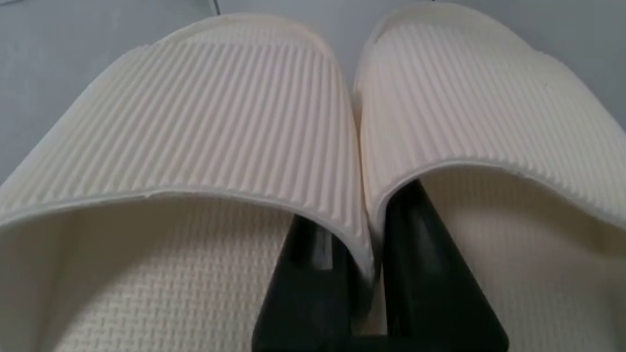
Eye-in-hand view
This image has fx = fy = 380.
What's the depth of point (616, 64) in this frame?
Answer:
Approximately 23.5 centimetres.
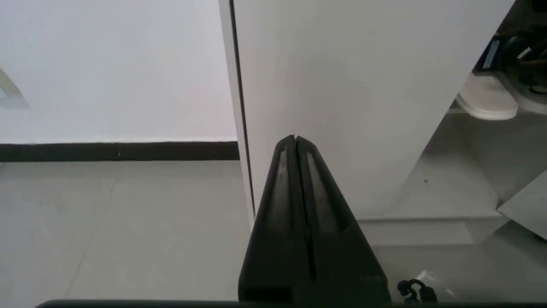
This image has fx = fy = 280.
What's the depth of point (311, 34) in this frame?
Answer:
Approximately 27.3 centimetres.
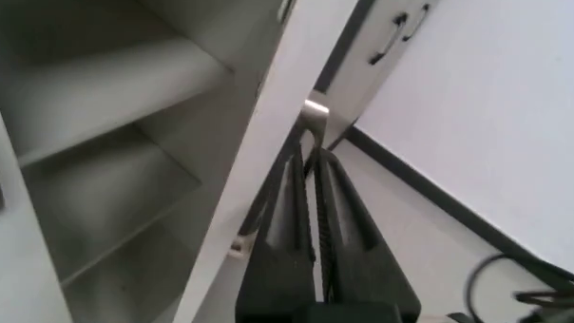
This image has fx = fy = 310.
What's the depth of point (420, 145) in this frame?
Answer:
Approximately 122.9 centimetres.
